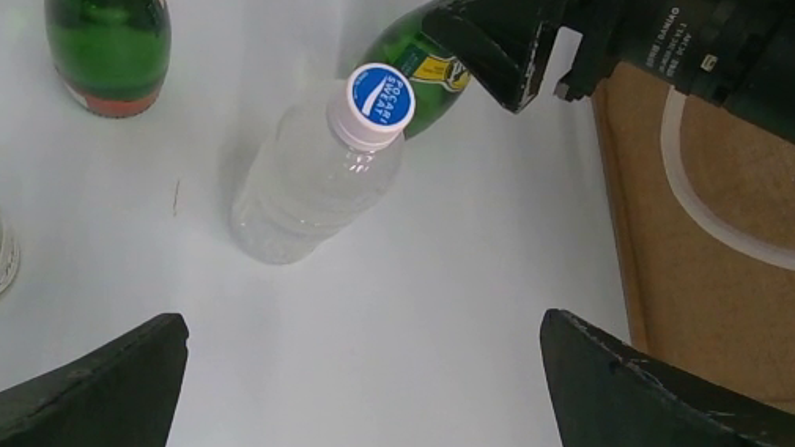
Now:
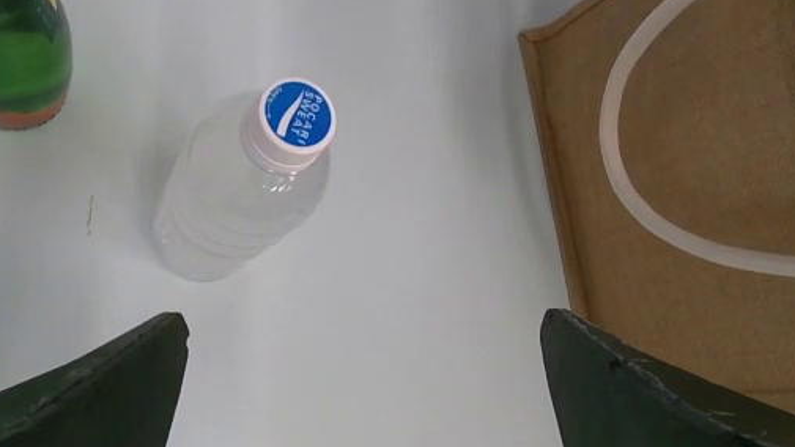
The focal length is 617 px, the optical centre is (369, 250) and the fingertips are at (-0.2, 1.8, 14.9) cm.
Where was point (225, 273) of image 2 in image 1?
[299, 255]
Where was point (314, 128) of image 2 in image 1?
[395, 109]
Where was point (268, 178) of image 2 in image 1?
[348, 157]
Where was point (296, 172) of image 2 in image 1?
[375, 151]
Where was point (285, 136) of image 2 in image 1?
[370, 115]
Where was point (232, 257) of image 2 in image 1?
[308, 236]
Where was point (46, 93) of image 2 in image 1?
[145, 85]
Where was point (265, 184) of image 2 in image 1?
[345, 163]
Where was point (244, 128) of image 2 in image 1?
[331, 108]
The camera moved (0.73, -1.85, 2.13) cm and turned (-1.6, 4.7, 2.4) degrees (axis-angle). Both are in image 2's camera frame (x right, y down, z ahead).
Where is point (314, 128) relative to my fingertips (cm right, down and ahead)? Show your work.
Same point in image 1: (395, 109)
Lens distortion: small
Without the rotation = (395, 109) rotated by (1.6, -4.7, -2.4) degrees = (338, 91)
Shift in y = 91 - 128 = -37 px
Pixels from centre = 91 - 250 = -159 px
Depth = (focal length * move down - pixels from centre * move ahead) / shift = (617 * (-1.85) - (-159) * 2.13) / (-37) = (-1141.45 - (-338.67)) / (-37) = -802.78 / (-37) = 21.7 cm
Right of the camera = (x - centre x) * depth / focal length = (314 - 369) * 21.7 / 617 = -1.9 cm
Down from the camera = (y - centre y) * depth / focal length = (128 - 250) * 21.7 / 617 = -4.3 cm
From the fingertips = (right, down, depth) - fingertips = (-1.9, -4.3, 21.7) - (-0.2, 1.8, 14.9) = (-1.7, -6.1, 6.8) cm
If I closed now, would that point be between the fingertips? no
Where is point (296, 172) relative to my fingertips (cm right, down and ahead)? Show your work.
Same point in image 1: (375, 151)
Lens distortion: small
Without the rotation = (375, 151) rotated by (1.6, -4.7, -2.4) degrees = (320, 134)
Shift in y = 134 - 172 = -38 px
Pixels from centre = 134 - 250 = -116 px
Depth = (focal length * move down - pixels from centre * move ahead) / shift = (617 * (-1.85) - (-116) * 2.13) / (-38) = (-1141.45 - (-247.08)) / (-38) = -894.37 / (-38) = 23.5 cm
Right of the camera = (x - centre x) * depth / focal length = (296 - 369) * 23.5 / 617 = -2.8 cm
Down from the camera = (y - centre y) * depth / focal length = (172 - 250) * 23.5 / 617 = -3.0 cm
From the fingertips = (right, down, depth) - fingertips = (-2.8, -3.0, 23.5) - (-0.2, 1.8, 14.9) = (-2.6, -4.8, 8.6) cm
If I closed now, would that point be between the fingertips? no
